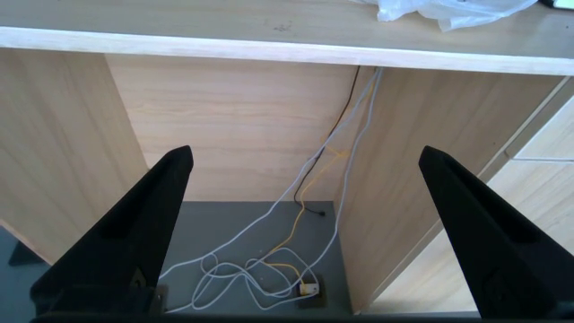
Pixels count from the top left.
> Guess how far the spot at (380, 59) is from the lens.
26.9 cm
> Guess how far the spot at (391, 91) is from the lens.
80.3 cm
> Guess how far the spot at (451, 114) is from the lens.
56.7 cm
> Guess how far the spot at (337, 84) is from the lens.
90.8 cm
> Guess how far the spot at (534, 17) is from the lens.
36.9 cm
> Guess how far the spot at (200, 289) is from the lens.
109.7 cm
